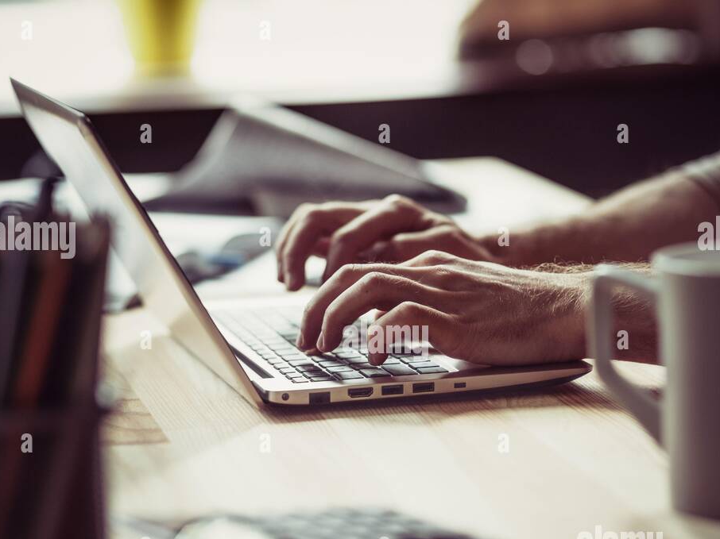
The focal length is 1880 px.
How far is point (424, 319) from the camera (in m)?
1.092
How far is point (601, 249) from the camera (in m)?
1.445
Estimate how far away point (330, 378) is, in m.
1.091
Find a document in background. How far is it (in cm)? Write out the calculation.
Pixel: (292, 167)
Endpoints: (149, 200), (462, 198)
Apparent size = √((462 − 149)² + (200 − 198)²) = 313 px
True size ≈ 27.8 cm
Distance from the camera = focal length × true size ÷ apparent size = 1880 × 27.8 ÷ 313 = 167.0 cm
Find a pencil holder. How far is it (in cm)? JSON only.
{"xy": [14, 521], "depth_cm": 82.6}
